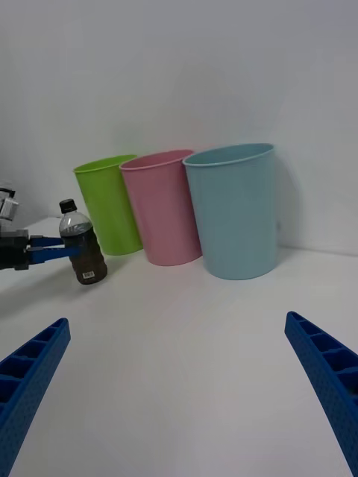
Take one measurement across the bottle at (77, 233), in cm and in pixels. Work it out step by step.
Physical span ≈ 17.6 cm
Edge pixels: (64, 199), (96, 281)
Apparent span = √((96 - 64)² + (281 - 199)²) = 88 px
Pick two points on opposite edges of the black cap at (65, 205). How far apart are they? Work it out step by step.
Physical span ≈ 2.7 cm
Edge pixels: (60, 207), (74, 204)
Apparent span = √((74 - 60)² + (207 - 204)²) = 14 px
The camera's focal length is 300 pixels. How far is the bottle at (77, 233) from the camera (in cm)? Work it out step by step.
Depth = focal length · physical span / apparent span = 300 · 17.6 / 88 = 60.0 cm
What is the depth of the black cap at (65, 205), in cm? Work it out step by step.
Depth = focal length · physical span / apparent span = 300 · 2.7 / 14 = 57.9 cm
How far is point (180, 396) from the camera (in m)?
0.332
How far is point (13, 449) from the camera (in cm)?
9.3
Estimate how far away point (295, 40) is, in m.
0.418
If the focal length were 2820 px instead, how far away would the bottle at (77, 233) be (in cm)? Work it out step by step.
Depth = focal length · physical span / apparent span = 2820 · 17.6 / 88 = 564.0 cm
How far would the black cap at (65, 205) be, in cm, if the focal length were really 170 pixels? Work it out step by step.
Depth = focal length · physical span / apparent span = 170 · 2.7 / 14 = 32.8 cm
